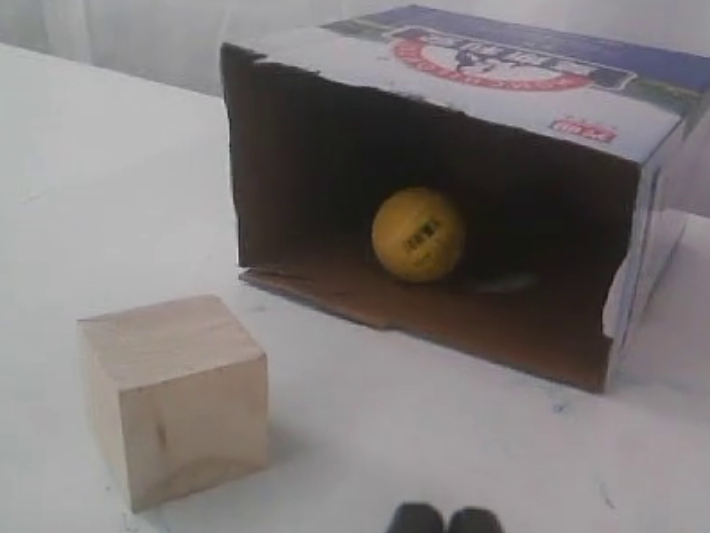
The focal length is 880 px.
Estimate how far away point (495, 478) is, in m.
0.408
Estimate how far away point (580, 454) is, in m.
0.426
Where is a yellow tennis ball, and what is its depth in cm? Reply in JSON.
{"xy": [418, 237], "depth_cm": 52.2}
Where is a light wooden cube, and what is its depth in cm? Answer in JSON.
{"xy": [173, 401], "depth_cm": 35.3}
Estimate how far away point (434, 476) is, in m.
0.405
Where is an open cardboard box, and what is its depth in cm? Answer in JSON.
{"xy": [648, 216], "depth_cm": 44.4}
